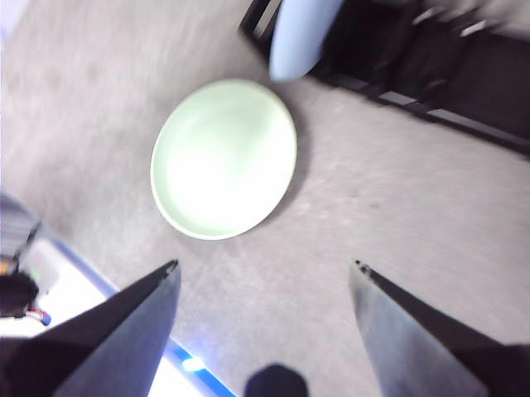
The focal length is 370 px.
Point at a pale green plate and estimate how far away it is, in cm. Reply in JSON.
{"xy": [224, 161], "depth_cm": 48.0}
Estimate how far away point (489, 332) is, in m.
0.335
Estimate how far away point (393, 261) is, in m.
0.377
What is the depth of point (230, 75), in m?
0.507
